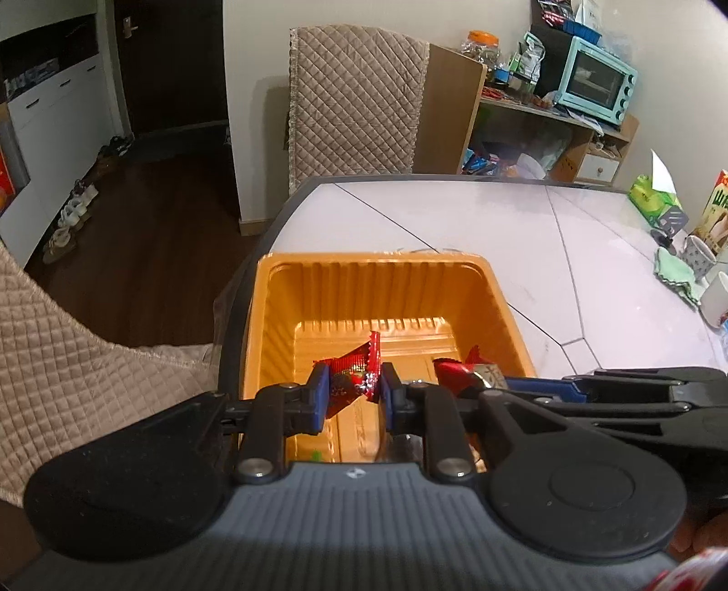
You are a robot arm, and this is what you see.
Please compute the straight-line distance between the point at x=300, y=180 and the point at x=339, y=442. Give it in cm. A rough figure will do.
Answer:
Close to 99 centimetres.
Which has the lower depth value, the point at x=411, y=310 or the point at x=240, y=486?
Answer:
the point at x=240, y=486
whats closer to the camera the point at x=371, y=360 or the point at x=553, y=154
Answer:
That would be the point at x=371, y=360.
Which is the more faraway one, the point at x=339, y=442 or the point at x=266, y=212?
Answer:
The point at x=266, y=212 is the more distant one.
